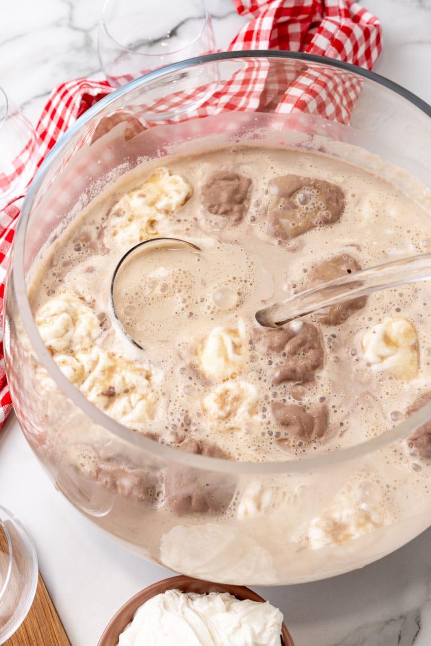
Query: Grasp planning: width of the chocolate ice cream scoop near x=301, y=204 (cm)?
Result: 5.0 centimeters
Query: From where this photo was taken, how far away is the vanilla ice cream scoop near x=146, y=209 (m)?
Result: About 0.738 meters from the camera.
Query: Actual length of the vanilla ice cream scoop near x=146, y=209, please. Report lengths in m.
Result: Approximately 0.063 meters.
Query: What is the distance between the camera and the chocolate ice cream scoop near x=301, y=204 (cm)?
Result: Roughly 74.3 centimeters.
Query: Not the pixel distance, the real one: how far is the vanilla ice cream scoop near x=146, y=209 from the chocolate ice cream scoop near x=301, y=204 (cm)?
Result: About 9.8 centimeters, straight-line.
